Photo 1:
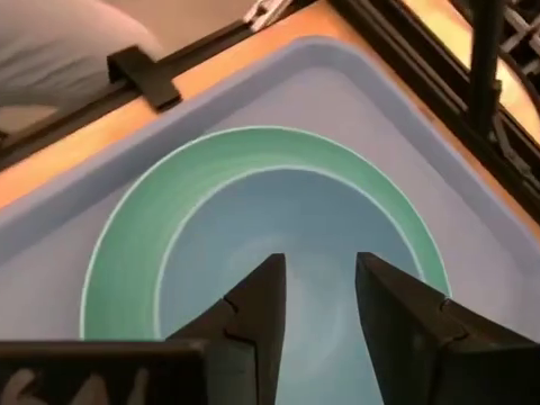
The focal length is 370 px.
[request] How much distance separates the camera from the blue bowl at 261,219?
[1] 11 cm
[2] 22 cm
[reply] 2
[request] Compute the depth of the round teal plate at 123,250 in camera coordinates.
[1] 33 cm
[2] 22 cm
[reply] 2
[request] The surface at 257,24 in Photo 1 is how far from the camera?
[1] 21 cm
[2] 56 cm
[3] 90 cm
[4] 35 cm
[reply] 4
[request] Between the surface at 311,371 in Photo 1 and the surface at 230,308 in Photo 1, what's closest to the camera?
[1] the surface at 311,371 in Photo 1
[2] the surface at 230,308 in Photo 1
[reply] 2
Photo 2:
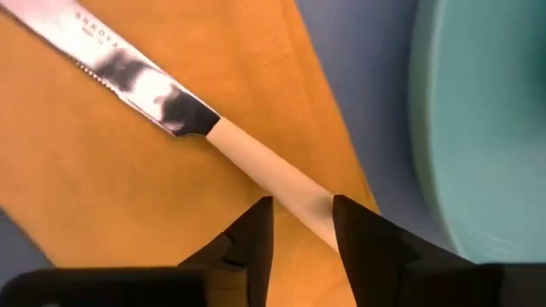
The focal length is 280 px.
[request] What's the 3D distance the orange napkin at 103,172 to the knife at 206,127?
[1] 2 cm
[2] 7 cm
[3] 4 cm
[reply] 3
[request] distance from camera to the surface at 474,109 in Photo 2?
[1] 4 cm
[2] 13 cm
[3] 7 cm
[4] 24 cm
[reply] 2
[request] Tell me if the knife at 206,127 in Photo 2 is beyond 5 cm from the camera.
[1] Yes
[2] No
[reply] 1
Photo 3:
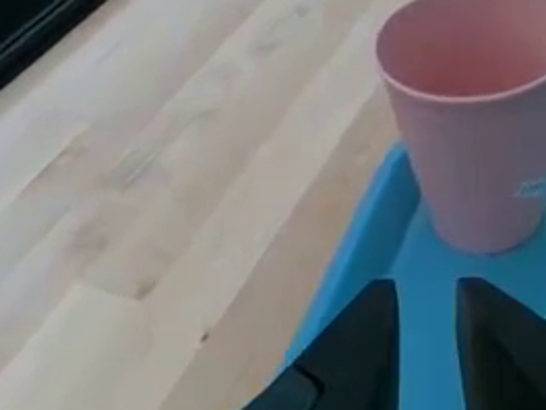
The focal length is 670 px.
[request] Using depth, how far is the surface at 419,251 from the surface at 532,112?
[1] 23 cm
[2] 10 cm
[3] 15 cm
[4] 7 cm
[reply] 2
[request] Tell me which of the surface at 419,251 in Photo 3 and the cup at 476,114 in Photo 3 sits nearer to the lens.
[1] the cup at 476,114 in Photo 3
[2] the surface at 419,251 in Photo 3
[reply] 1
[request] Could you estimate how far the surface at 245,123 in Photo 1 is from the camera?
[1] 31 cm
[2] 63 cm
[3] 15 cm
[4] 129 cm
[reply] 1
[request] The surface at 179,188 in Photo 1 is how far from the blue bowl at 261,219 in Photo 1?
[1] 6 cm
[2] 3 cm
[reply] 1
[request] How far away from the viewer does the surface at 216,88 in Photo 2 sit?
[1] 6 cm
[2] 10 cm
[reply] 2
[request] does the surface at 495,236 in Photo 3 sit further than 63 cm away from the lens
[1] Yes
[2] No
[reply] 2
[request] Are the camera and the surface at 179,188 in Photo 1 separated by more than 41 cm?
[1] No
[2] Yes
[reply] 1
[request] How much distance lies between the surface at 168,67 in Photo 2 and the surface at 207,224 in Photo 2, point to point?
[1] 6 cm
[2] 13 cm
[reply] 1
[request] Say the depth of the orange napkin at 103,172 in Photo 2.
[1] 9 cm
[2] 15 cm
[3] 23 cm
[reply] 1
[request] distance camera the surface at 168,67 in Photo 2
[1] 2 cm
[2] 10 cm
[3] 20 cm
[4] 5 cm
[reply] 2
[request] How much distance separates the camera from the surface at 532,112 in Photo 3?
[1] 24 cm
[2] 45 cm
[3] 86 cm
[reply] 1
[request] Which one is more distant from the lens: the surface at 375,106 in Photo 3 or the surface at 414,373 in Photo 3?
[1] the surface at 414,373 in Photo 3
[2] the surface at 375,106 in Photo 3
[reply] 2
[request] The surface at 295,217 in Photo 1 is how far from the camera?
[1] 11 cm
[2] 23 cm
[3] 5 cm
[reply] 2
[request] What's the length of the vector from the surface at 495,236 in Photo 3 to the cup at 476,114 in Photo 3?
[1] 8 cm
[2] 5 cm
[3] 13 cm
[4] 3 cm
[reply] 1
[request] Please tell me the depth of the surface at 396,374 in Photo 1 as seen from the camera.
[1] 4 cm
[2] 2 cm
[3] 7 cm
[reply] 3
